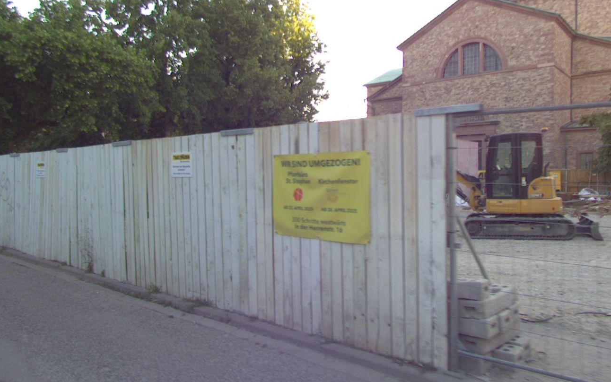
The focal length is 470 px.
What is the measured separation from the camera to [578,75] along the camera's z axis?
45919mm

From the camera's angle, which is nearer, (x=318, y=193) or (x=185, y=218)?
(x=318, y=193)

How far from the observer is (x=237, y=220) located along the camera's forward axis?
5238mm

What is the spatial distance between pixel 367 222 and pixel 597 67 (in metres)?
51.6

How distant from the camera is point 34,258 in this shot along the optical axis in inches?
369

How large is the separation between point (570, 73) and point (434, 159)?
51672 millimetres

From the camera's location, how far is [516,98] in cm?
4409

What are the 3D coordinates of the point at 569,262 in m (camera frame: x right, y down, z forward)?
(4.51, 1.18, 7.91)

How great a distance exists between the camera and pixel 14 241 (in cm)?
1025

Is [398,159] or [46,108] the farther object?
[46,108]

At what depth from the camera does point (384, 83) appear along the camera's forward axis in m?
73.1

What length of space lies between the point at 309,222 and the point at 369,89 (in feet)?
234

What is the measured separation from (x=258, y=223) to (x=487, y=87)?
46.2 metres

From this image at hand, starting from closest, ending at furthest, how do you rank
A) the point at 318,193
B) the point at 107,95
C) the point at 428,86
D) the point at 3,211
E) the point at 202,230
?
the point at 318,193 < the point at 202,230 < the point at 3,211 < the point at 107,95 < the point at 428,86

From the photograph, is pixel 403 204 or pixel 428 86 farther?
pixel 428 86

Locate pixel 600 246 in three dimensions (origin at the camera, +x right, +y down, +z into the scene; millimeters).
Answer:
(6169, 1131, 9663)

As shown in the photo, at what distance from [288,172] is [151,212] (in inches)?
102

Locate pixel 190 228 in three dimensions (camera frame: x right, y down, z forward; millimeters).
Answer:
(-1389, 434, 5807)

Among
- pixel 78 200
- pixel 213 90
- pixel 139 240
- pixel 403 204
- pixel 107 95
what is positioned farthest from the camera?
pixel 213 90

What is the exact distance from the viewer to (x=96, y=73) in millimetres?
19365

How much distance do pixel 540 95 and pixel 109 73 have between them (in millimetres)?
37887

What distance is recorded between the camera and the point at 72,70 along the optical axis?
61.6ft

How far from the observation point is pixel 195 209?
5.73m
